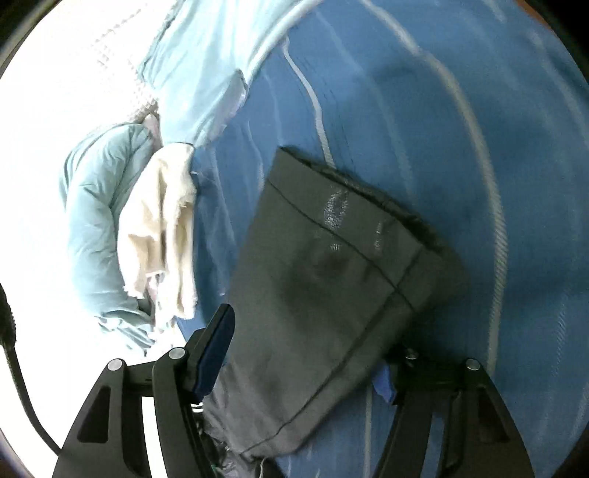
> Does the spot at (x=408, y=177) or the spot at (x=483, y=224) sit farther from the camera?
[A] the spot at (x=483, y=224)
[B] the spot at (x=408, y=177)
B
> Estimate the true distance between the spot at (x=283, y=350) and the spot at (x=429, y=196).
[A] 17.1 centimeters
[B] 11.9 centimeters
B
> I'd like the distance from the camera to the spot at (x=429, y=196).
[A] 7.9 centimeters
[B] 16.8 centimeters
A
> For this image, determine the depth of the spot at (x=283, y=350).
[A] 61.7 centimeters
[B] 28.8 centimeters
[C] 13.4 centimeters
C
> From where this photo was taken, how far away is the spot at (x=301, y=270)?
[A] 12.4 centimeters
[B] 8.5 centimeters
A
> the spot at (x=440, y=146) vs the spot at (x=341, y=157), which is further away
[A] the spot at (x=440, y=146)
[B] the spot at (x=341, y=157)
B
